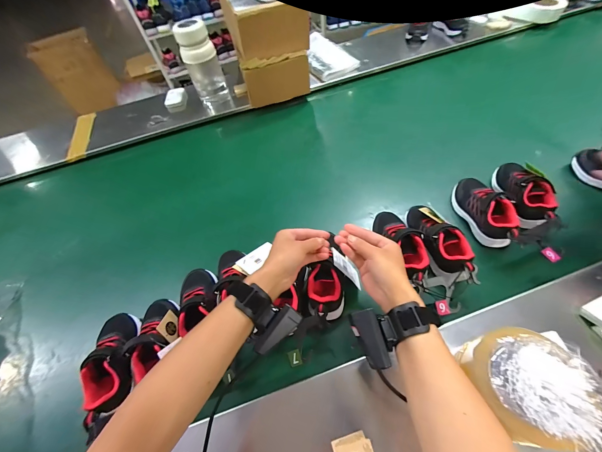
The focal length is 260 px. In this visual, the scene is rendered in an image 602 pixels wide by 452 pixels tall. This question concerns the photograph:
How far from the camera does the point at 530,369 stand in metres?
0.250

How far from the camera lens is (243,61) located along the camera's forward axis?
710mm

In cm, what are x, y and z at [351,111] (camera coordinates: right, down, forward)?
(16.6, -37.7, 84.7)

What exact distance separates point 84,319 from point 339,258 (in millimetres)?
515

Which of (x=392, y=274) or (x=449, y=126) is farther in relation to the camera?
(x=449, y=126)

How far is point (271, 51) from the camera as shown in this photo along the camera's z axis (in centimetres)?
68.8

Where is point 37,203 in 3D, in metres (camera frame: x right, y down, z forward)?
(-0.819, -0.070, 0.802)

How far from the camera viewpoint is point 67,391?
454 mm

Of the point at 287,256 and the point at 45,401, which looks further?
the point at 45,401

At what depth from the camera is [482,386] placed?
0.265 m

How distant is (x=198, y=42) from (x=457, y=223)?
0.823 meters

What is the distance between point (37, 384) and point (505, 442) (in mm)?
676

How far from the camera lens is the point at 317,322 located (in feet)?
1.335

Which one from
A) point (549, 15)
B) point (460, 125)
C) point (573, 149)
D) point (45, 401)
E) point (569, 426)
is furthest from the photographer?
point (549, 15)

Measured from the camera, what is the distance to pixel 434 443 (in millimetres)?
240

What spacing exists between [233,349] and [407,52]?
3.672 feet

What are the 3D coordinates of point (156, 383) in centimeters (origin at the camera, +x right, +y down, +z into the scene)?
(-13.9, 15.2, 24.8)

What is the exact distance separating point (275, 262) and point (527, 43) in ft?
4.174

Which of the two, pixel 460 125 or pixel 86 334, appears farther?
pixel 460 125

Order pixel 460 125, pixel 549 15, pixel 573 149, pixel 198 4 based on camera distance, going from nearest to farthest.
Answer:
pixel 573 149 < pixel 460 125 < pixel 549 15 < pixel 198 4

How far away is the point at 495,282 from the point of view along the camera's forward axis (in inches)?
17.96

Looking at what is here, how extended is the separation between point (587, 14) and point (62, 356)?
1.966 metres

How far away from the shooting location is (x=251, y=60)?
69.7 centimetres
